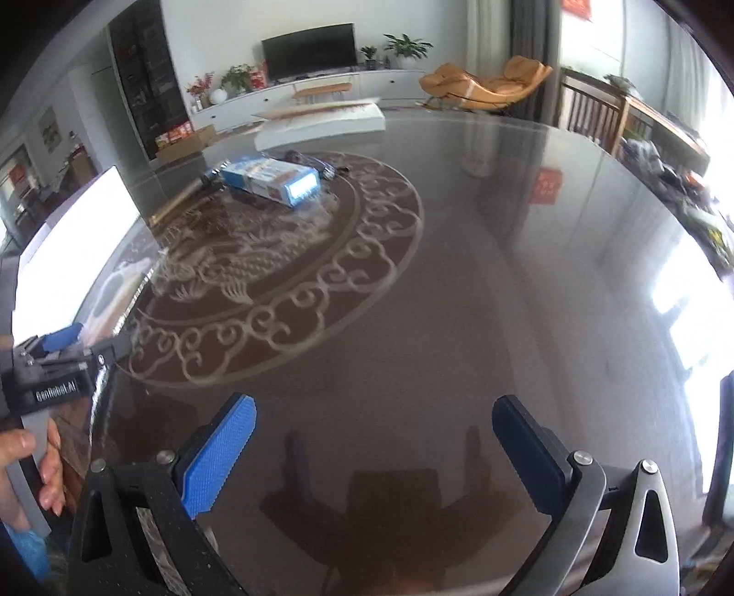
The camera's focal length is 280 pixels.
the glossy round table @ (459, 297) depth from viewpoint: 0.168 m
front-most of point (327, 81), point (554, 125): Point (554, 125)
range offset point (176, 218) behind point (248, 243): 0.050 m
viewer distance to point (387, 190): 0.245 m
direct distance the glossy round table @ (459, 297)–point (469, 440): 0.086 m
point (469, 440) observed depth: 0.119 m
